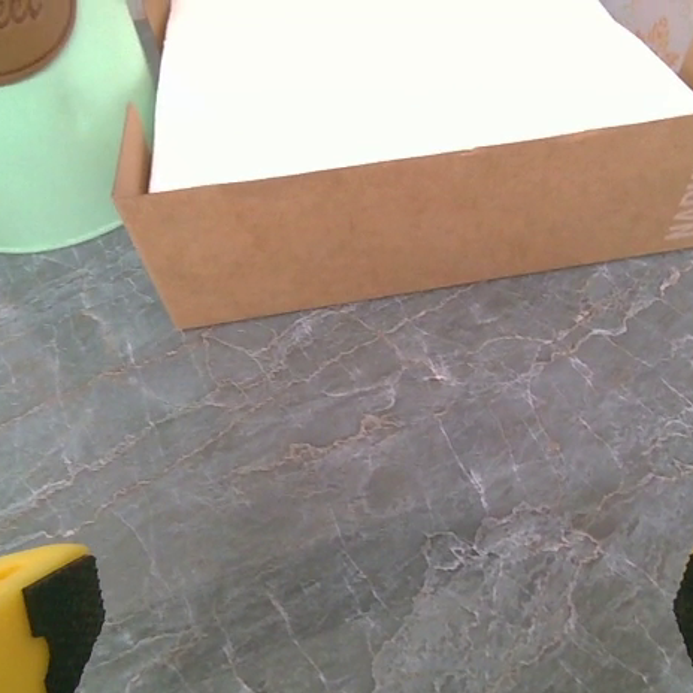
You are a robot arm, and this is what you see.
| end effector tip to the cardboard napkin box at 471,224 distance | 130 millimeters. |
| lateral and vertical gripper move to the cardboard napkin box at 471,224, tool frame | Right: 27 millimeters, up: 26 millimeters. |
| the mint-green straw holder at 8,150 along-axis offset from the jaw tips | 146 millimeters. |
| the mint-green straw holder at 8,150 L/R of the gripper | Left. |
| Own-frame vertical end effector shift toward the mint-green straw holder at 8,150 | Up. |
